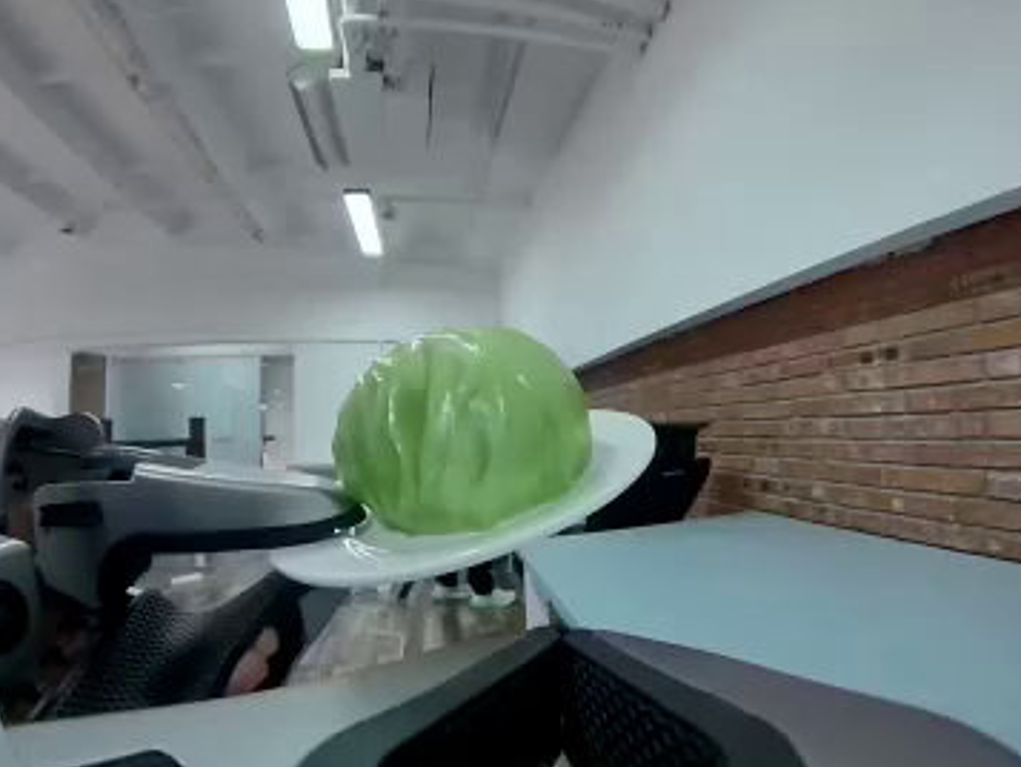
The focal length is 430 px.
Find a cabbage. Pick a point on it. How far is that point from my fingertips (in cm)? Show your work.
Where the fingertips would meet: pixel (540, 617), depth ~ 10.7 cm
Cabbage: pixel (461, 430), depth ~ 13.1 cm
Ahead = object depth - fingertip depth = 13.1 - 10.7 = 2.4 cm
Right of the fingertips ~ -2.6 cm
Down from the fingertips ~ -4.8 cm
Total distance = sqrt(ahead**2 + right**2 + down**2) = sqrt(2.4**2 + (-2.6)**2 + (-4.8)**2) = 6.0 cm
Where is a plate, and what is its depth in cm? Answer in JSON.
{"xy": [367, 556], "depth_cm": 11.5}
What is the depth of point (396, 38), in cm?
173.9
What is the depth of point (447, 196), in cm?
335.2
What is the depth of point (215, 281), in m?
3.808
